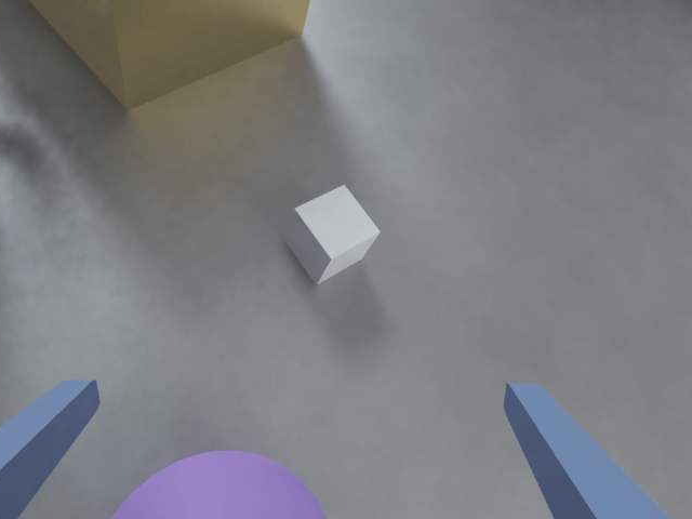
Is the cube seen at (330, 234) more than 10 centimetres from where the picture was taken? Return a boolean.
True

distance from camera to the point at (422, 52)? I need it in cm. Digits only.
30.5

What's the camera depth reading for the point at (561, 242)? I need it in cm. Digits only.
26.7

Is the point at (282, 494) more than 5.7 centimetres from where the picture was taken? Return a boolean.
True

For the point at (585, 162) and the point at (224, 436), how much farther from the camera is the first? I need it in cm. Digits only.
12.4

